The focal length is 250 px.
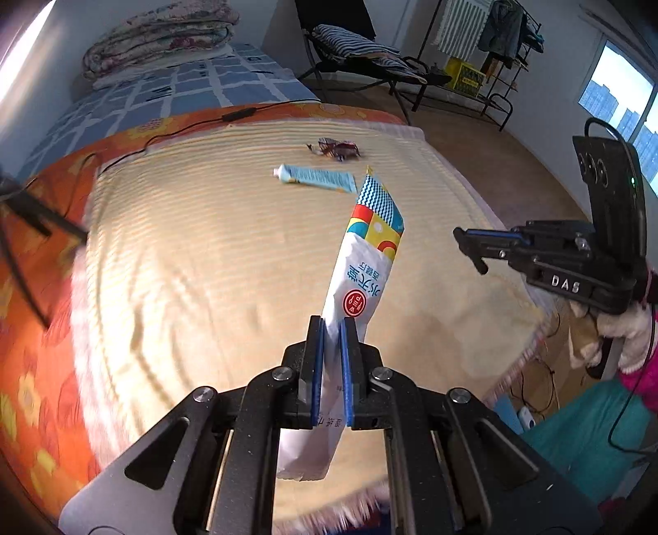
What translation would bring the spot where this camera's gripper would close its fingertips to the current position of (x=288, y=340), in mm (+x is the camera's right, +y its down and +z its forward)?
(-34, 31, 70)

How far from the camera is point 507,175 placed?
4.410 ft

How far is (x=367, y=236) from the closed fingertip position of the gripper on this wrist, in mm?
55

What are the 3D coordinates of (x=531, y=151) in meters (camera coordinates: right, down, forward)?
(2.313, -1.252, 2.014)

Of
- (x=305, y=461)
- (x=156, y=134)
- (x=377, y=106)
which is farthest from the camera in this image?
(x=377, y=106)

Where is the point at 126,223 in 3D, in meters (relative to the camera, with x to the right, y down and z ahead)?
(-0.233, -0.043, 0.218)

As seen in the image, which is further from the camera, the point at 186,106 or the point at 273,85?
the point at 273,85

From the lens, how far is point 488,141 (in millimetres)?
1640

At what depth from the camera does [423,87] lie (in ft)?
4.46

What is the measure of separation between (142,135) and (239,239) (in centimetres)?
34.9

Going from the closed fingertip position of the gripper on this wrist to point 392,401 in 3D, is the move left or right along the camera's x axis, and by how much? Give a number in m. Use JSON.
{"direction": "right", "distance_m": 0.019}

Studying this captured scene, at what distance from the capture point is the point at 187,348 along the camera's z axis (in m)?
0.17

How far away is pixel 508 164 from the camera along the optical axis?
1481mm

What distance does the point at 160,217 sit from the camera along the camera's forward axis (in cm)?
23.2

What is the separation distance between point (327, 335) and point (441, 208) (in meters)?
0.32

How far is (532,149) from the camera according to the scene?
198.8 centimetres

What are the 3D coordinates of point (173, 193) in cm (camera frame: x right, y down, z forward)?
(-18.8, -8.1, 25.3)

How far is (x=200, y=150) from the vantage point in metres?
0.30

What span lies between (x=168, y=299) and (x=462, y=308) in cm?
30.4

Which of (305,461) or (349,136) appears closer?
(305,461)

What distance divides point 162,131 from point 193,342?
394mm

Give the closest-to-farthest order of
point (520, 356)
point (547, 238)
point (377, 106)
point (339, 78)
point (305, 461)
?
point (305, 461) → point (547, 238) → point (520, 356) → point (377, 106) → point (339, 78)

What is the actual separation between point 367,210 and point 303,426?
0.398 ft

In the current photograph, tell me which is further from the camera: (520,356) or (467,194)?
(467,194)

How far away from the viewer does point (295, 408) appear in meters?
0.07

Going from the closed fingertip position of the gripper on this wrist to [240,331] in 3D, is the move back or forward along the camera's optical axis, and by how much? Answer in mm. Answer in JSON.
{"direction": "forward", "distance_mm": 64}

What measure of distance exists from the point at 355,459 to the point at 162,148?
44.5 cm
